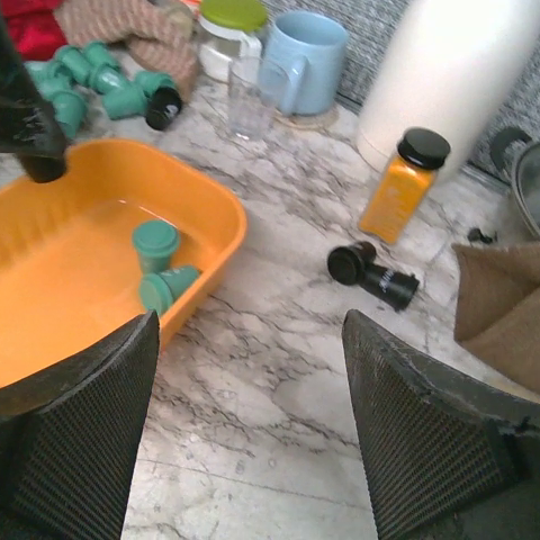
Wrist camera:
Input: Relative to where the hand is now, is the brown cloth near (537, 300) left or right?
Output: The answer is right.
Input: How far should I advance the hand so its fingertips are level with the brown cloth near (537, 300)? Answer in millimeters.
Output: 120 mm ahead.
